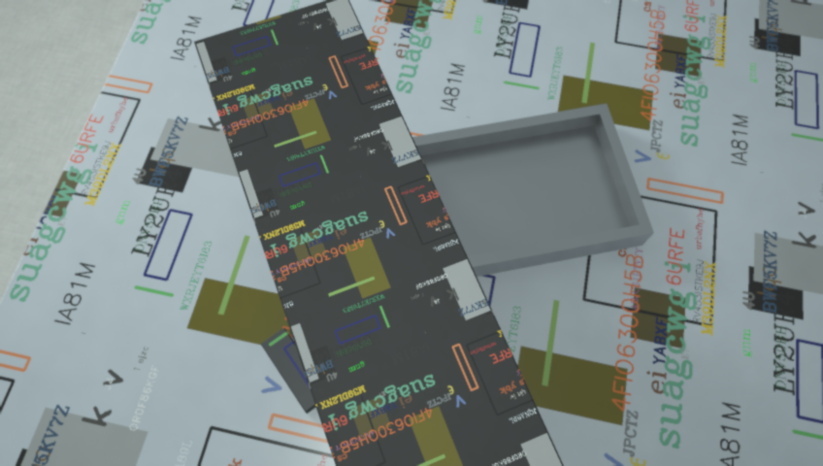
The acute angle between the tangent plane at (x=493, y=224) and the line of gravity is 90 deg.
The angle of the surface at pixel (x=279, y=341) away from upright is 90 deg.
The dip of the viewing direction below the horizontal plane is 68 deg.
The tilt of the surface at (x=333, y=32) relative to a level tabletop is 0 deg.
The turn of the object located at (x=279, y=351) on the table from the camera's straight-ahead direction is 36 deg.
